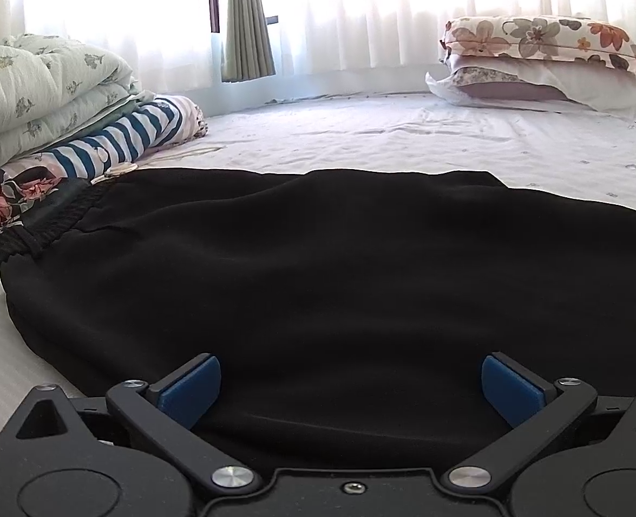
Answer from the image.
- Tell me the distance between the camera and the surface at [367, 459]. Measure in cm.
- 10.9 cm
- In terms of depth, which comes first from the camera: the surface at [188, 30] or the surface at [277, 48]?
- The surface at [188, 30]
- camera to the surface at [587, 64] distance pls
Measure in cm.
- 94.9 cm
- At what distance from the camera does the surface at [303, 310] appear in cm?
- 18.6 cm
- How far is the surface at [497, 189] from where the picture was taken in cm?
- 26.0 cm
